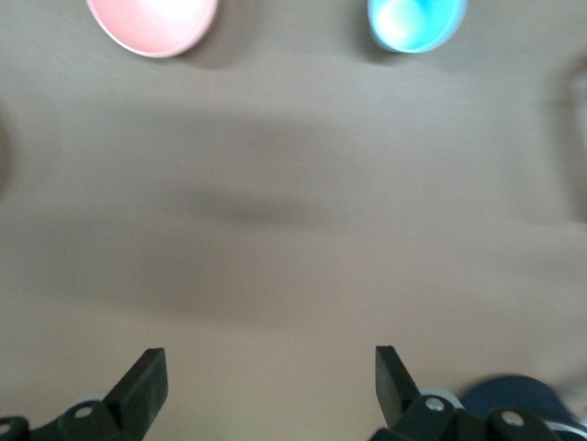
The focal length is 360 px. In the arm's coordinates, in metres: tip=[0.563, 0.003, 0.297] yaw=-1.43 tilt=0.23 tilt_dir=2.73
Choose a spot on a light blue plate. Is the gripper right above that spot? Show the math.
Light blue plate: pixel (415, 27)
Spot straight below the gripper: (312, 197)
Offset right in the image ≈ 0.107 m
Offset up in the image ≈ 0.188 m
Image right, in the arm's axes = (cos(yaw), sin(yaw)) = (cos(-1.43), sin(-1.43)) = (0.140, -0.990)
Image up, in the arm's axes = (-sin(yaw), cos(yaw)) = (0.990, 0.140)
Move = offset right · image right + offset up · image up = 0.107 · (0.140, -0.990) + 0.188 · (0.990, 0.140) = (0.201, -0.080) m
Goal = tip + move = (0.563, 0.003) + (0.201, -0.080) = (0.764, -0.077) m
Length of the move = √(0.201² + (-0.080)²) = 0.216 m
Lined up (within 0.02 m)? 0.216 ≥ 0.02, so no
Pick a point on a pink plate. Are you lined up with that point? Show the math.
Pink plate: pixel (153, 28)
Spot straight below the gripper: (312, 197)
Offset right in the image ≈ -0.179 m
Offset up in the image ≈ 0.196 m
Image right, in the arm's axes = (cos(yaw), sin(yaw)) = (cos(-1.43), sin(-1.43)) = (0.140, -0.990)
Image up, in the arm's axes = (-sin(yaw), cos(yaw)) = (0.990, 0.140)
Move = offset right · image right + offset up · image up = -0.179 · (0.140, -0.990) + 0.196 · (0.990, 0.140) = (0.169, 0.205) m
Goal = tip + move = (0.563, 0.003) + (0.169, 0.205) = (0.732, 0.208) m
Length of the move = √(0.169² + 0.205²) = 0.266 m
Lined up (within 0.02 m)? 0.266 ≥ 0.02, so no
